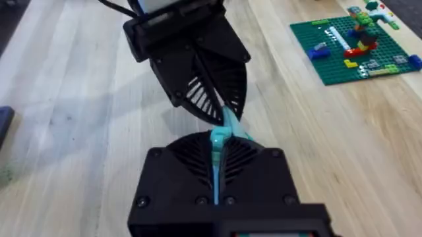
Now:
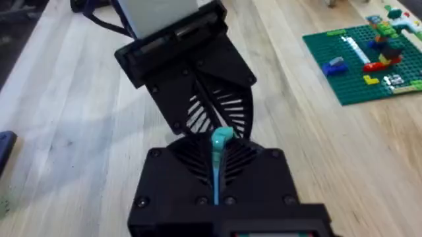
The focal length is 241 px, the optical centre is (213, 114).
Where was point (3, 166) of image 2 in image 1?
[2, 139]
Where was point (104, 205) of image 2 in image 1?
[106, 173]
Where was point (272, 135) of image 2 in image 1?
[263, 111]
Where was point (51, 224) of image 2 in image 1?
[55, 191]
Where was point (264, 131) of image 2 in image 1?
[255, 109]
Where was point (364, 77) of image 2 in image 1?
[344, 61]
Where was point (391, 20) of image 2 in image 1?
[368, 11]
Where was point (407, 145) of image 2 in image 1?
[380, 119]
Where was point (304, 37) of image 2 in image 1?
[291, 26]
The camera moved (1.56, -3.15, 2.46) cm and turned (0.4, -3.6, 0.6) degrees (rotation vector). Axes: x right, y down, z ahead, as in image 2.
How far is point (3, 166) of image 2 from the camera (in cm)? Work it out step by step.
Same point in image 1: (2, 139)
Lens distortion: small
Without the rotation = (2, 139) rotated by (-0.4, 3.6, -0.6) degrees = (28, 141)
Shift in x = 28 - 3 = 25 px
Pixels from centre = 28 - 213 = -185 px
Depth = (focal length × move right - pixels from centre × move ahead) / shift = (241 × 1.56 - (-185) × 2.46) / 25 = (375.96 - (-455.1)) / 25 = 831.06 / 25 = 33.2 cm
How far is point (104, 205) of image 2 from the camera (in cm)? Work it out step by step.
Same point in image 1: (106, 173)
Lens distortion: small
Without the rotation = (106, 173) rotated by (-0.4, 3.6, -0.6) degrees = (124, 174)
Shift in y = 174 - 205 = -31 px
Pixels from centre = 174 - 114 = 60 px
Depth = (focal length × move down - pixels from centre × move ahead) / shift = (241 × (-3.15) - 60 × 2.46) / (-31) = (-759.15 - 147.6) / (-31) = -906.75 / (-31) = 29.2 cm
